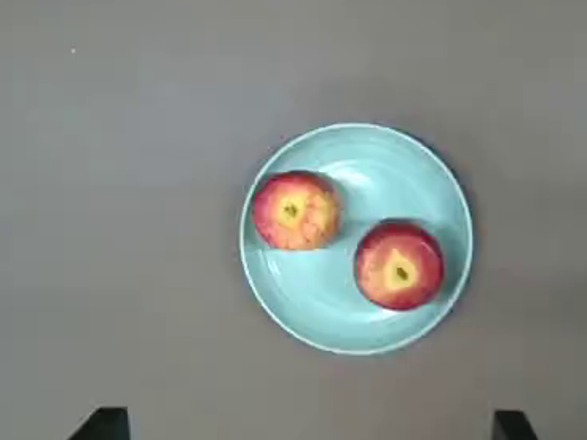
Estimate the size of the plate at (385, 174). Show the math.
Physical size: about 20.3 cm
Edges: (240, 239), (472, 239)
Size in pixels = 472 - 240 = 232 px
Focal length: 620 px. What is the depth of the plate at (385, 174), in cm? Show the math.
Depth = focal length * physical size / size in pixels = 620 * 20.3 / 232 = 54.2 cm
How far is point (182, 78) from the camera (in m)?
0.561
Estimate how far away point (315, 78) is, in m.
0.548
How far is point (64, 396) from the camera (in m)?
0.602
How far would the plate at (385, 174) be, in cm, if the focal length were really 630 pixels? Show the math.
Depth = focal length * physical size / size in pixels = 630 * 20.3 / 232 = 55.1 cm
